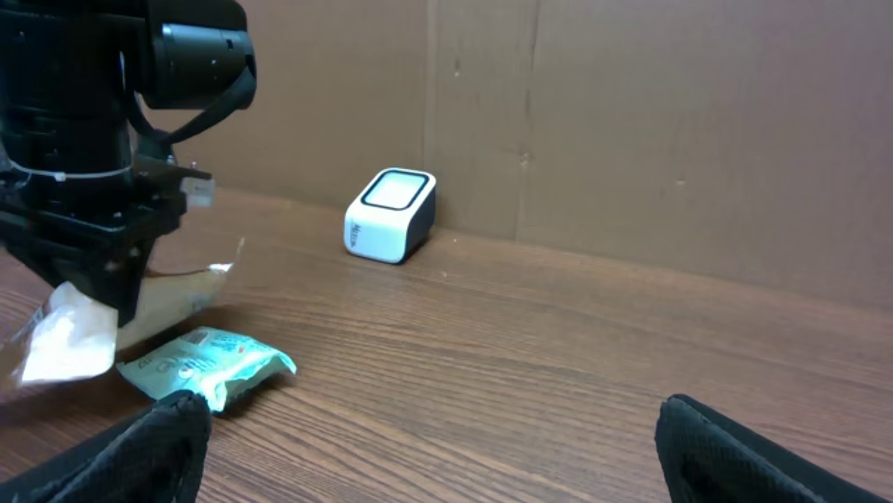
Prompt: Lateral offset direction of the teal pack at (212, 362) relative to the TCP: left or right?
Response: left

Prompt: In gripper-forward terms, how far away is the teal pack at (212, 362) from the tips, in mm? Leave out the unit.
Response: 204

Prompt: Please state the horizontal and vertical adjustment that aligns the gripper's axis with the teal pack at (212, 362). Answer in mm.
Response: left: 177; down: 150

